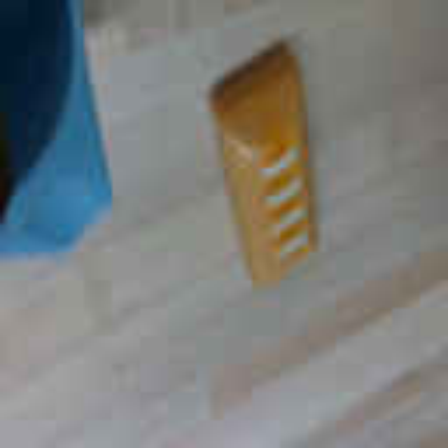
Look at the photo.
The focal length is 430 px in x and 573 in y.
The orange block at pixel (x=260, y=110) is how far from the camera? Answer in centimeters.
22.0 centimeters
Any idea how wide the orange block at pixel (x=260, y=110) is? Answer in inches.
1.7 inches
